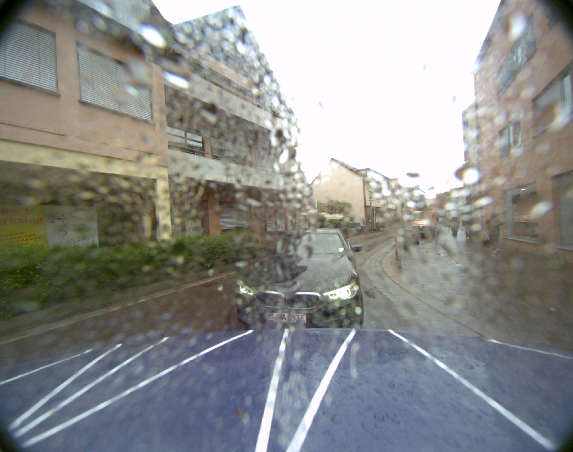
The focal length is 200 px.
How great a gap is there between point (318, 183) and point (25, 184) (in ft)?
97.0

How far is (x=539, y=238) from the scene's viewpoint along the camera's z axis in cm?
702

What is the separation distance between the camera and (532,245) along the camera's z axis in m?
7.78

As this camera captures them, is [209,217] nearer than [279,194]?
Yes

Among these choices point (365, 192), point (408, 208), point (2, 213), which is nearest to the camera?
point (2, 213)

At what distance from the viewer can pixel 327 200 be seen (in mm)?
30971

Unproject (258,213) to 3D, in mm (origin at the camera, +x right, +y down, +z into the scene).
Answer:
(-1849, -936, 13017)

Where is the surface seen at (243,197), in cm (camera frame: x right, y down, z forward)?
(-269, -187, 1217)

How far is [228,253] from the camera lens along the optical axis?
737cm

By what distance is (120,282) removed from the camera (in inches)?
183

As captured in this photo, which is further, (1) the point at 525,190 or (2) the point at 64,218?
(1) the point at 525,190

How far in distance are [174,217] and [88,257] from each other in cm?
532

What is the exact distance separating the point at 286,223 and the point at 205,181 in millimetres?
7275

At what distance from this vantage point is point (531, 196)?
7.85 meters

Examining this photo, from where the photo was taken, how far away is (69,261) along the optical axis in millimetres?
4066

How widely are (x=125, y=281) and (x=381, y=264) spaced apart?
8.33 metres

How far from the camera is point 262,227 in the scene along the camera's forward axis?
1320 centimetres

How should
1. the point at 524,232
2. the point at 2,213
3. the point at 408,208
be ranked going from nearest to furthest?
1. the point at 2,213
2. the point at 524,232
3. the point at 408,208

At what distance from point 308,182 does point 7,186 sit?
2881 centimetres

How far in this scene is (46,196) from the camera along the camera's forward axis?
255 inches

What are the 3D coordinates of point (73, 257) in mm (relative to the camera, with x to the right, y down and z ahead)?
(-4261, 574, 4012)

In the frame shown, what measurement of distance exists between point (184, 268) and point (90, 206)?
4.67m
